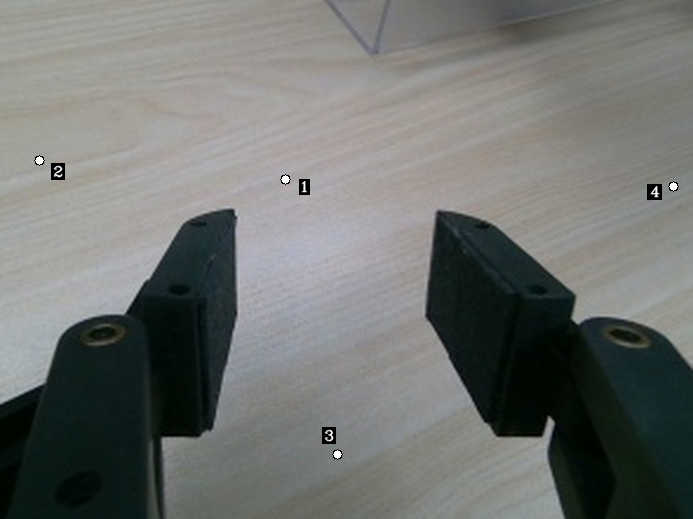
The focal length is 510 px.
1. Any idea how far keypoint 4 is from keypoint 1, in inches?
6.1
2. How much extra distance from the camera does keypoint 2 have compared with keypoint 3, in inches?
1.2
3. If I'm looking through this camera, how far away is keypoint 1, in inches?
7.0
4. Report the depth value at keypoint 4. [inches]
8.4
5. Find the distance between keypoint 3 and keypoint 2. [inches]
5.3
